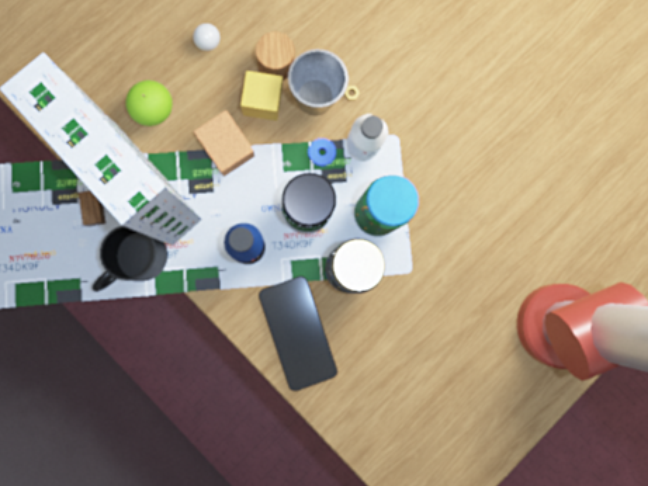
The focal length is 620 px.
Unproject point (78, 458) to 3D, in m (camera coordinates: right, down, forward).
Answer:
(-0.424, 0.371, 1.078)

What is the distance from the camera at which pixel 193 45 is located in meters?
0.940

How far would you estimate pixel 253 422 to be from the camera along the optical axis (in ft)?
5.506

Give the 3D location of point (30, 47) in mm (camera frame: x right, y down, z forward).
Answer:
(-447, -298, 924)

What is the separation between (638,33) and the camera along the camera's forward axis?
38.82 inches

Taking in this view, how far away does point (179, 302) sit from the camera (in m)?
1.690

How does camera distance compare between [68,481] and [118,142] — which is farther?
[68,481]

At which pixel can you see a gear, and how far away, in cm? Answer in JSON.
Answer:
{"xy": [326, 148], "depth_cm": 92.7}

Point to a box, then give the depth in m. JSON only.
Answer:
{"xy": [100, 152], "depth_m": 0.628}

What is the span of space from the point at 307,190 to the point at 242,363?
3.190ft

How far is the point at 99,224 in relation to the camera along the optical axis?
2.950ft

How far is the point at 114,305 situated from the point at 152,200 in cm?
113.4

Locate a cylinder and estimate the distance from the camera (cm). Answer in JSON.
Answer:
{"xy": [274, 54], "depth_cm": 88.6}

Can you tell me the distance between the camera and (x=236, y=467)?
166.7cm

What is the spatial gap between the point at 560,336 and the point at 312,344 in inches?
13.23

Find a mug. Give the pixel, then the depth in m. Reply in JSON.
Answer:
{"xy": [130, 257], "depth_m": 0.905}

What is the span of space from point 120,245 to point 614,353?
2.191 ft

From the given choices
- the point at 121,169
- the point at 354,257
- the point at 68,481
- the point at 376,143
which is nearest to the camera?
the point at 121,169

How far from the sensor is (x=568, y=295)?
35.81 inches

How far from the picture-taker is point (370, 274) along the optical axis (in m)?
0.798
